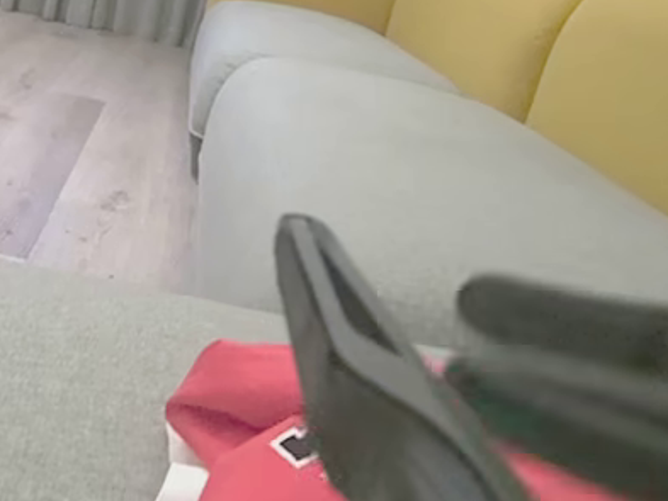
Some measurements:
How far away from the viewer does the spot at column 184, row 101 sit? Reply in plain English.
Answer: The picture puts the spot at column 184, row 101 at a depth of 2.62 m.
How far away from the viewer does the spot at column 308, row 495 sit? Reply in plain English.
Answer: The picture puts the spot at column 308, row 495 at a depth of 0.26 m.
How far away from the viewer does the spot at column 626, row 41 sit? Reply in plain English.
Answer: The picture puts the spot at column 626, row 41 at a depth of 1.52 m.
How far away from the viewer does the spot at column 12, row 496 sit? Reply in plain English.
Answer: The picture puts the spot at column 12, row 496 at a depth of 0.28 m.
How far away from the viewer does the spot at column 140, row 19 sit? Reply in plain English.
Answer: The picture puts the spot at column 140, row 19 at a depth of 3.56 m.
